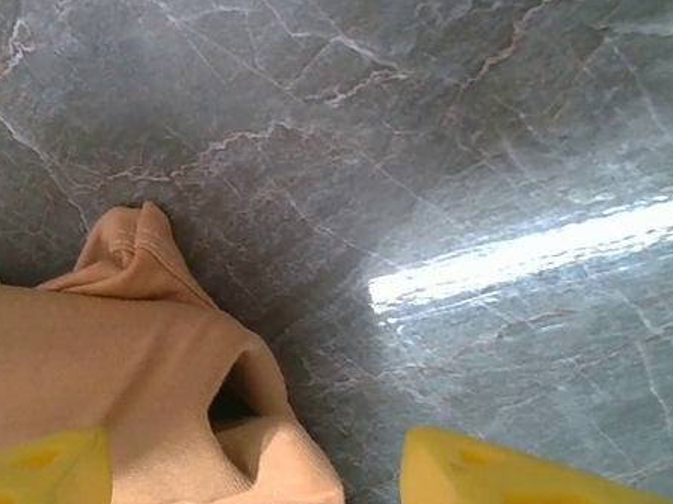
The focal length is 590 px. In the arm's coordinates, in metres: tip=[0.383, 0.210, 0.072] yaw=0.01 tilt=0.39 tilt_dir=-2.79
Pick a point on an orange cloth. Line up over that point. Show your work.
Orange cloth: at (67, 371)
Where the gripper would land: (338, 268)
Gap right in the picture ≈ -0.048 m
Gap up in the picture ≈ -0.014 m
Picture right, in the arm's axes = (cos(yaw), sin(yaw)) = (cos(0.01), sin(0.01)) = (1.000, 0.010)
Picture up, in the arm's axes = (-sin(yaw), cos(yaw)) = (-0.010, 1.000)
Move = gap right * picture right + gap up * picture up = -0.048 * (1.000, 0.010) + (-0.014) * (-0.010, 1.000) = (-0.048, -0.014) m
Target = tip + move = (0.383, 0.210) + (-0.048, -0.014) = (0.335, 0.196) m
Distance to move = sqrt((-0.048)^2 + (-0.014)^2) = 0.050 m
Already lined up (within 0.02 m)? 0.050 >= 0.02, so no
